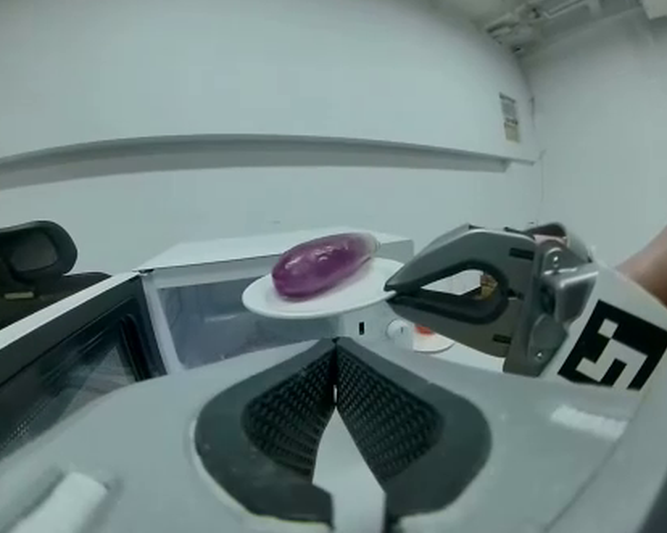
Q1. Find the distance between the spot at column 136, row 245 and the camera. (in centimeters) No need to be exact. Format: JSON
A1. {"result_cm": 115}

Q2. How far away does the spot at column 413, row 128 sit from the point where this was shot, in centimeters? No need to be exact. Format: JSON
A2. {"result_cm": 153}

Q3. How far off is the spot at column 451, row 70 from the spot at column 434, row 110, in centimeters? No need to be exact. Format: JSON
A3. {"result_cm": 55}

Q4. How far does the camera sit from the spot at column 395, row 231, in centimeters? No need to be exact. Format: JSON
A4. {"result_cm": 181}

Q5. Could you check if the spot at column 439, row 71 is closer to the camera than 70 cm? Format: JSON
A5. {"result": false}

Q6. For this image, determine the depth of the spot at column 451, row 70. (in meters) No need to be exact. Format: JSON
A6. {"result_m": 1.58}

